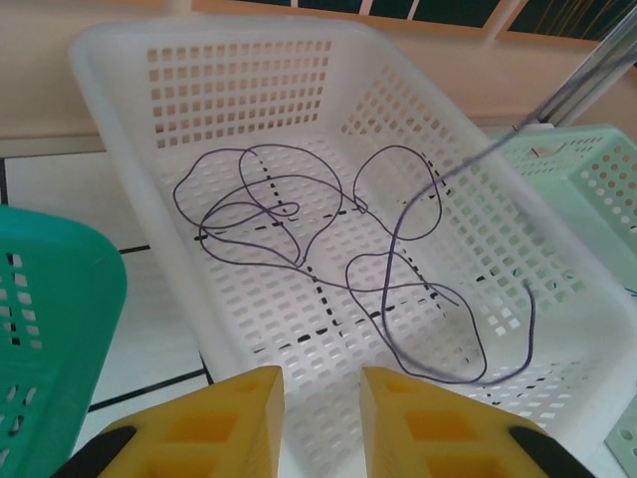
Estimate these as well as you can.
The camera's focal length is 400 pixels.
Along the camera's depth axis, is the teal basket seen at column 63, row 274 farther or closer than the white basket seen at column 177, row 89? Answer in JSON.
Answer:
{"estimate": "closer"}
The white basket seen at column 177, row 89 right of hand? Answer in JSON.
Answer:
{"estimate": false}
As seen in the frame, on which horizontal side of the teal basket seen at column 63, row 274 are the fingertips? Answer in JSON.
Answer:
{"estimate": "right"}
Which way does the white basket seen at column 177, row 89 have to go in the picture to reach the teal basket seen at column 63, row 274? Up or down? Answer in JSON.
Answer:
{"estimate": "down"}
